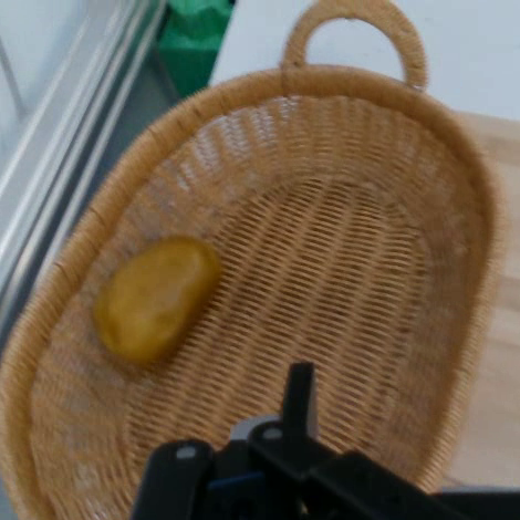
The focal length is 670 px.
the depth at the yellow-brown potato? 420 millimetres.
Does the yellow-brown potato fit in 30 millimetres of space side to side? No.
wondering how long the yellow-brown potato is 87 millimetres.
